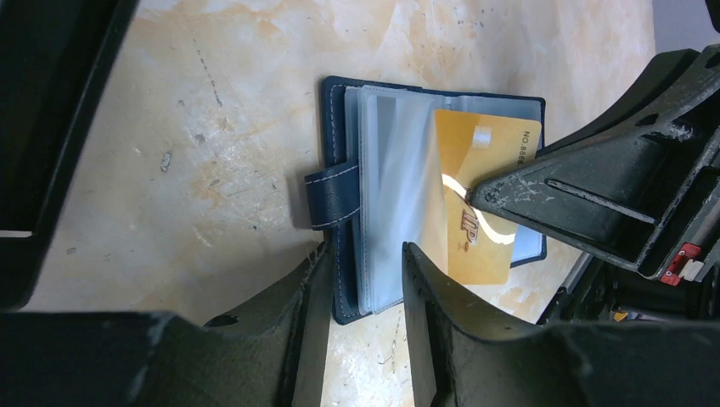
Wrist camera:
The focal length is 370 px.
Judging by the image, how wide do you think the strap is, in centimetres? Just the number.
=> 2.0
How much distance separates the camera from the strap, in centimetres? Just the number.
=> 14.0
